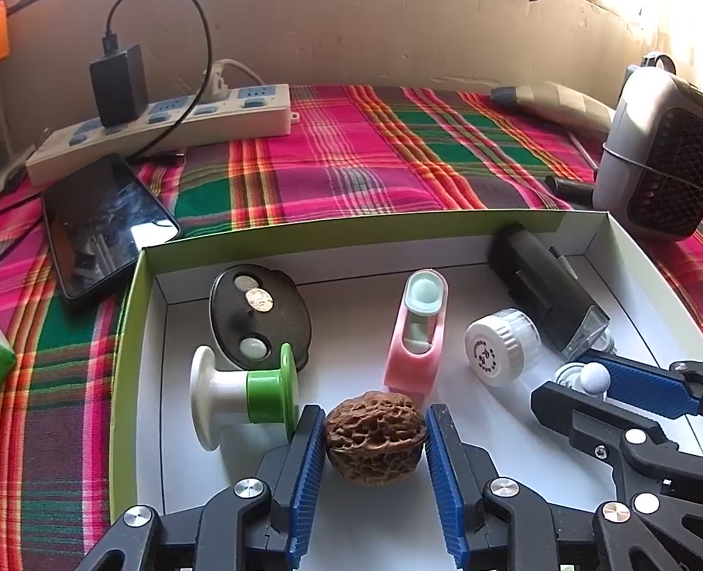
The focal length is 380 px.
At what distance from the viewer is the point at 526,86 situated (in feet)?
1.51

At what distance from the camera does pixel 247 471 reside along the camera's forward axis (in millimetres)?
123

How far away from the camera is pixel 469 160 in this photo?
0.31 metres

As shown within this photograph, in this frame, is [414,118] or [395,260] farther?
[414,118]

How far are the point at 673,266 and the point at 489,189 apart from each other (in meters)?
0.18

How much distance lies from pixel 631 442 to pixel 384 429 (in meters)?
0.08

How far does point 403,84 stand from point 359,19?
0.375 ft

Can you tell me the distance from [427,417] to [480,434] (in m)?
0.04

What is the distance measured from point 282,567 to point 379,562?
62 millimetres

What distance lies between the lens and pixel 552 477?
0.12 m

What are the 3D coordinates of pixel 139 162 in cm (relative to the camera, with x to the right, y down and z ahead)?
(-18.9, -11.3, 28.6)

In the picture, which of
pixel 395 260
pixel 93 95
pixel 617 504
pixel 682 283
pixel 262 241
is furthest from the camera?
pixel 93 95

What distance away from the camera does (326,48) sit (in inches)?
16.23

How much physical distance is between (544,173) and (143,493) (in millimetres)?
378

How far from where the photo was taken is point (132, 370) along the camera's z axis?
0.13 meters

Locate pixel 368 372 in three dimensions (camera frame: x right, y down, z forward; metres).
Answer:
(0.007, 0.037, 0.157)

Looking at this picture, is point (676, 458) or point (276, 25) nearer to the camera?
point (676, 458)

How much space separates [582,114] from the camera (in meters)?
0.41

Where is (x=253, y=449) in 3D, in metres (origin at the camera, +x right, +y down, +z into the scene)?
(-0.038, 0.061, 0.129)

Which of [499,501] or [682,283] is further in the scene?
[682,283]

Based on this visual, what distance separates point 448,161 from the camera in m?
0.30

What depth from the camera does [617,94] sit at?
0.50 meters

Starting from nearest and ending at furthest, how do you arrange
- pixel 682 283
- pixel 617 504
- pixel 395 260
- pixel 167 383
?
pixel 617 504
pixel 167 383
pixel 395 260
pixel 682 283
